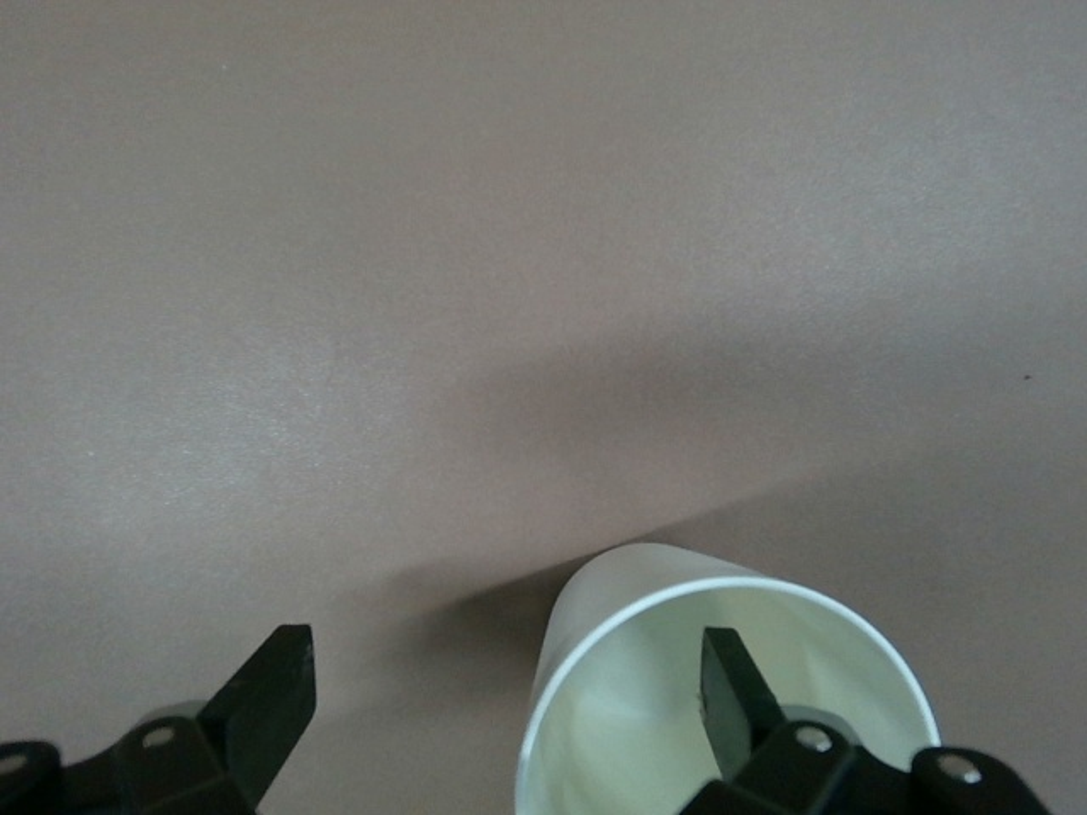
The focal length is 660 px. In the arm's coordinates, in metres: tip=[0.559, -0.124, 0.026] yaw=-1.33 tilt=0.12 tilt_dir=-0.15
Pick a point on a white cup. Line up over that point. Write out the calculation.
White cup: at (617, 742)
Going straight down, the gripper lands at: (509, 625)
Offset right in the image ≈ 0.030 m
Offset up in the image ≈ -0.032 m
Image right, in the arm's axes = (cos(yaw), sin(yaw)) = (cos(-1.33), sin(-1.33)) = (0.238, -0.971)
Image up, in the arm's axes = (-sin(yaw), cos(yaw)) = (0.971, 0.238)
Move = offset right * image right + offset up * image up = 0.030 * (0.238, -0.971) + (-0.032) * (0.971, 0.238) = (-0.024, -0.037) m
New position = tip + move = (0.559, -0.124) + (-0.024, -0.037) = (0.535, -0.161) m
Distance to move = sqrt((-0.024)^2 + (-0.037)^2) = 0.044 m
Lined up to begin with (within 0.02 m)? 0.044 >= 0.02, so no
